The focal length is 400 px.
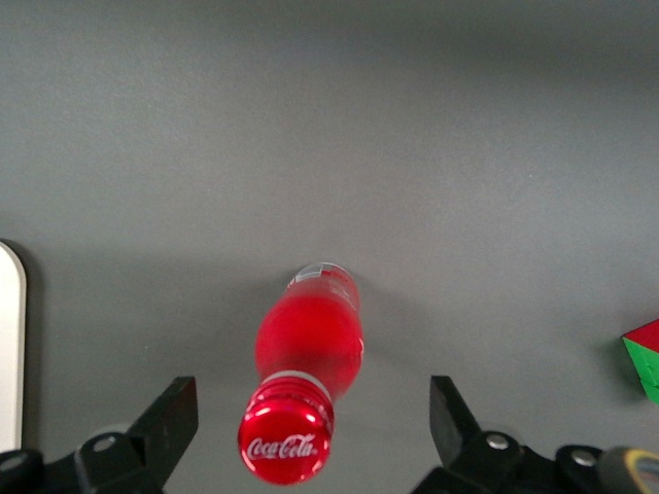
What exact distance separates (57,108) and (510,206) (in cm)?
34.0

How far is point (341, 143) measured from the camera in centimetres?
28.9

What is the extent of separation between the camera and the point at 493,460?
0.087 metres

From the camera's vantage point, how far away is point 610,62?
0.283 metres

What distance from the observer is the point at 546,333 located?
0.304 metres

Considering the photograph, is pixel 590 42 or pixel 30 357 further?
pixel 30 357

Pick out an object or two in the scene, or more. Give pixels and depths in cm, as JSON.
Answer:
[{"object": "coke bottle", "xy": [306, 360], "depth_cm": 15.5}]

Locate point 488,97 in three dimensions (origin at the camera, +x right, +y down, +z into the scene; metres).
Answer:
(0.112, -0.109, 0.285)

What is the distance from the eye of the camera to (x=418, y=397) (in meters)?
0.309

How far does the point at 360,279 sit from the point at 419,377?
0.090m

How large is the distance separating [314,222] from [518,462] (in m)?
0.225

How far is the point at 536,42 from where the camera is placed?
0.282m

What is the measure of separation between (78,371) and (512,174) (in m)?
0.364

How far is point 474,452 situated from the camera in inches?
3.56

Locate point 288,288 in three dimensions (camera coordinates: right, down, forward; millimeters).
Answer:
(-27, 25, 237)

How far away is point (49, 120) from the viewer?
0.287 meters

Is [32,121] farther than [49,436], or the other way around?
[49,436]
